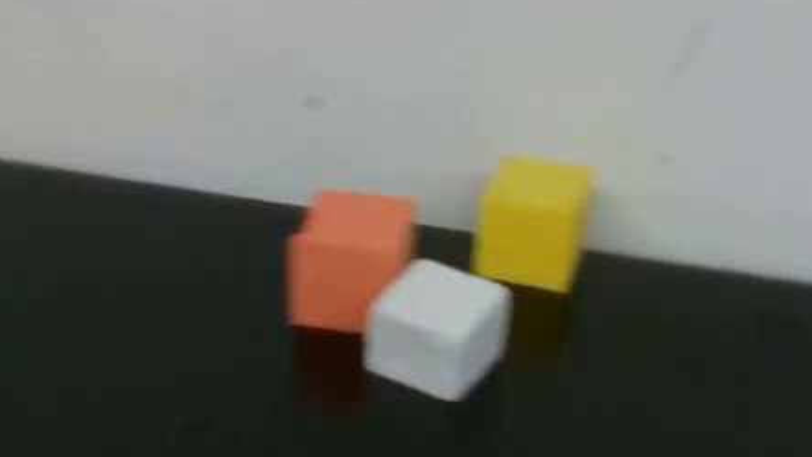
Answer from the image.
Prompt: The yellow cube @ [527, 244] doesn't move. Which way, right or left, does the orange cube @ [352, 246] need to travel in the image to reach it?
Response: Right.

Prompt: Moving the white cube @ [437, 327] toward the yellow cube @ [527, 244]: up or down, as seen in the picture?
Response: Up.

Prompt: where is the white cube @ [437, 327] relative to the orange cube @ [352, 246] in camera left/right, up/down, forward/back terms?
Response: Right 2.8 cm, down 2.6 cm, back 2.1 cm.

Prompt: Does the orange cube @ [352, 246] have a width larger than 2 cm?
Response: Yes.

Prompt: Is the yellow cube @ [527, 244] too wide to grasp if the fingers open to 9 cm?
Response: No.

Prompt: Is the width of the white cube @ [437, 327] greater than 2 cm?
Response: Yes.

